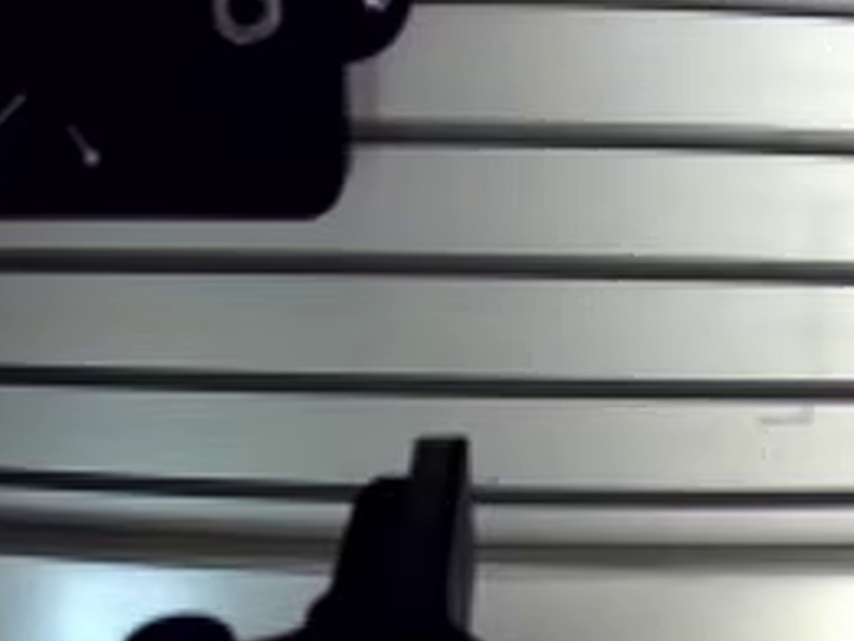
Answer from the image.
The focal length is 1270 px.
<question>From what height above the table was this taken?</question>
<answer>The camera is at 0.415 meters.</answer>
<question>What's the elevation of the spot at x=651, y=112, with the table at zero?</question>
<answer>Its height is 0.000 meters.</answer>
